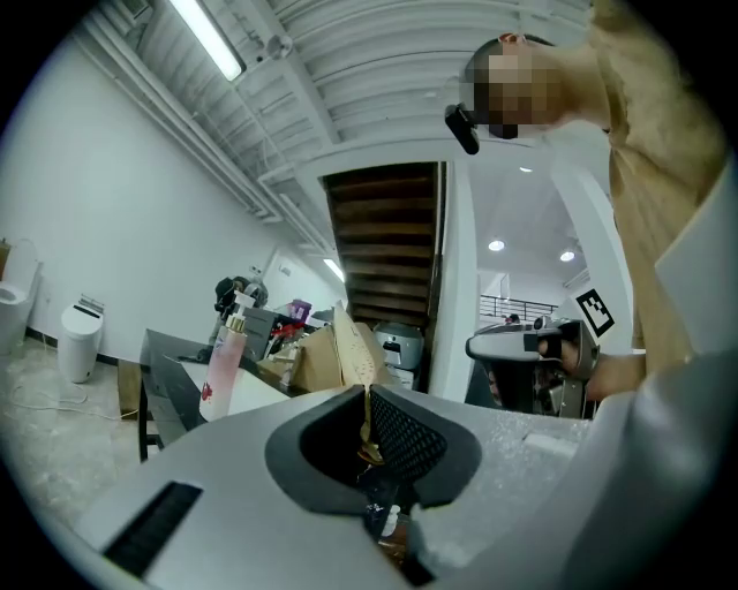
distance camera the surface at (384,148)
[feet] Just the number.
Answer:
4
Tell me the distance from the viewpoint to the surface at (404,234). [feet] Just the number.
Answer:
6
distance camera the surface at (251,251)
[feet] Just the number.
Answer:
8
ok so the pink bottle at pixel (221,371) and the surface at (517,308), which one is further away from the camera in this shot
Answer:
surface at (517,308)
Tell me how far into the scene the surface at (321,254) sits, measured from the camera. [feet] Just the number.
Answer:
11
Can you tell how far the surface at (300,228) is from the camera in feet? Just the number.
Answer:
9
